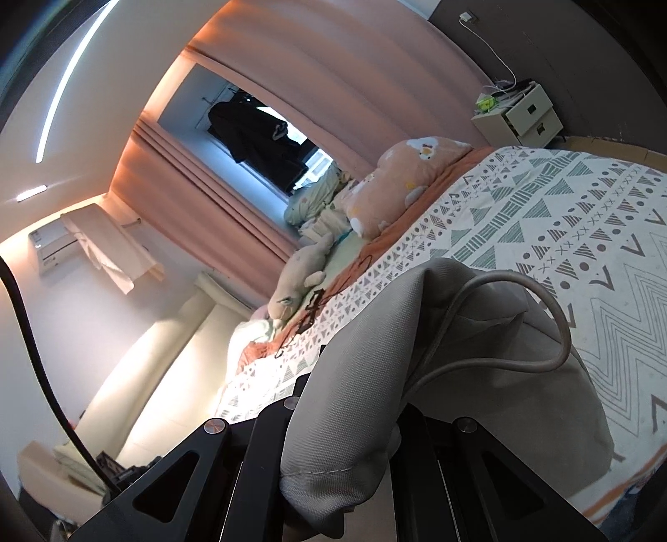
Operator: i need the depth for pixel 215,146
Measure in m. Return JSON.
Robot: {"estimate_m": 2.0}
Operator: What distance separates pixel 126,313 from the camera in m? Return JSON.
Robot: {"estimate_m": 1.3}
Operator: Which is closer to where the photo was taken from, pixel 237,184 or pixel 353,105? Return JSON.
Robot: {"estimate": "pixel 353,105"}
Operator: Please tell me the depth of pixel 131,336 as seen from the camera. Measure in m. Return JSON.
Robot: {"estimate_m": 1.2}
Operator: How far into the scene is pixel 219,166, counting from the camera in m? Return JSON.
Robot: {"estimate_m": 1.7}
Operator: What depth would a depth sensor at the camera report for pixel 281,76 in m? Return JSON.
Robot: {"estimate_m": 1.2}
